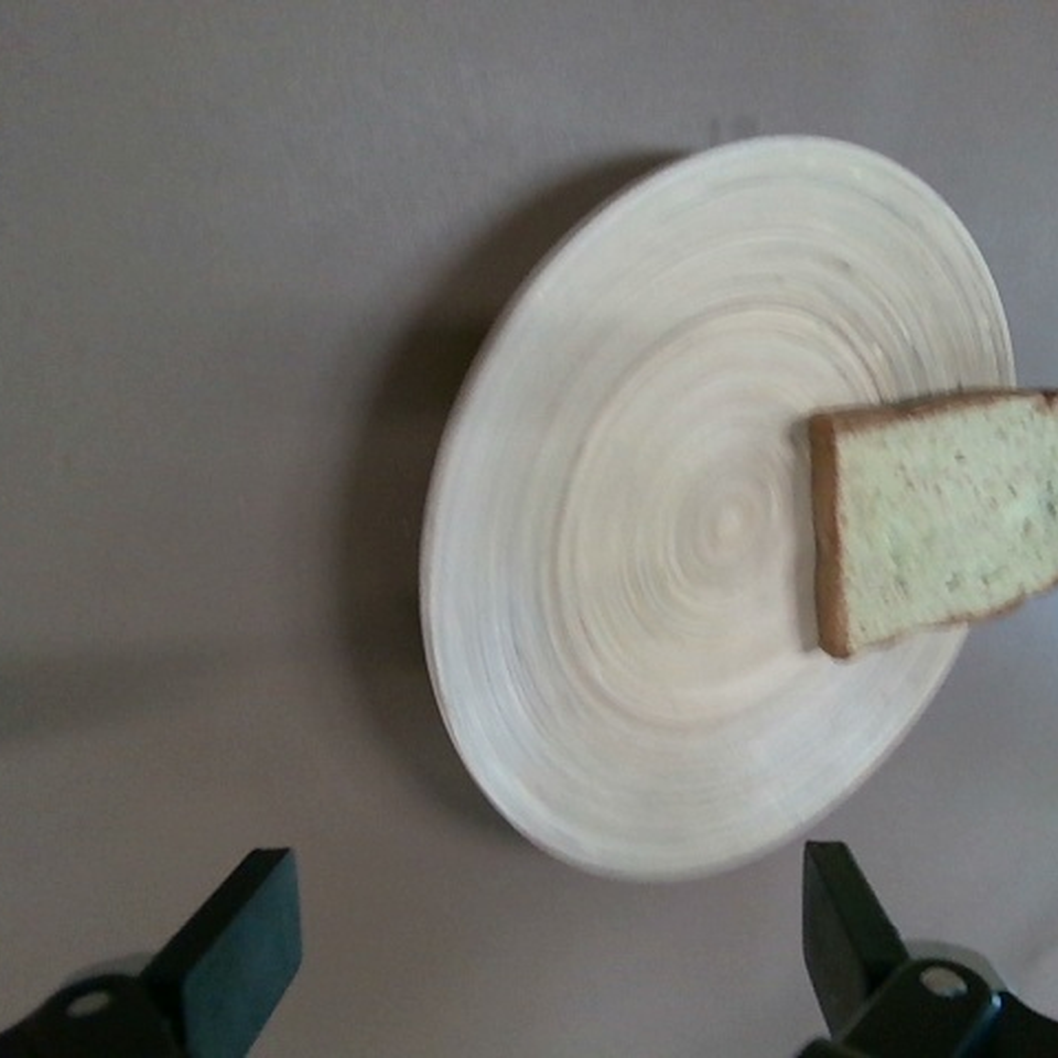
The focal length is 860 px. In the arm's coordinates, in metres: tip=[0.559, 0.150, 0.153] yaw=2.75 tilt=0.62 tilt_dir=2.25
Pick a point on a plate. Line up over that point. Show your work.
Plate: pixel (649, 710)
Where the gripper would land: (330, 583)
Error right in the image ≈ 0.119 m
Error up in the image ≈ -0.084 m
Image right, in the arm's axes = (cos(yaw), sin(yaw)) = (cos(2.75), sin(2.75)) = (-0.924, 0.382)
Image up, in the arm's axes = (-sin(yaw), cos(yaw)) = (-0.382, -0.924)
Move = error right × image right + error up × image up = 0.119 × (-0.924, 0.382) + (-0.084) × (-0.382, -0.924) = (-0.078, 0.123) m
Goal = tip + move = (0.559, 0.150) + (-0.078, 0.123) = (0.481, 0.273) m
Length of the move = √((-0.078)² + 0.123²) = 0.146 m
Lined up to begin with (within 0.02 m)? 0.146 ≥ 0.02, so no
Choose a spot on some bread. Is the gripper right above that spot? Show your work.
Bread: pixel (951, 501)
Where the gripper would land: (330, 583)
Error right in the image ≈ 0.267 m
Error up in the image ≈ -0.011 m (measured in the arm's xy plane; from this camera angle, the point appears above the landing spot)
Image right, in the arm's axes = (cos(yaw), sin(yaw)) = (cos(2.75), sin(2.75)) = (-0.924, 0.382)
Image up, in the arm's axes = (-sin(yaw), cos(yaw)) = (-0.382, -0.924)
Move = error right × image right + error up × image up = 0.267 × (-0.924, 0.382) + (-0.011) × (-0.382, -0.924) = (-0.243, 0.112) m
Goal = tip + move = (0.559, 0.150) + (-0.243, 0.112) = (0.316, 0.262) m
Length of the move = √((-0.243)² + 0.112²) = 0.268 m
Lined up (within 0.02 m)? 0.268 ≥ 0.02, so no
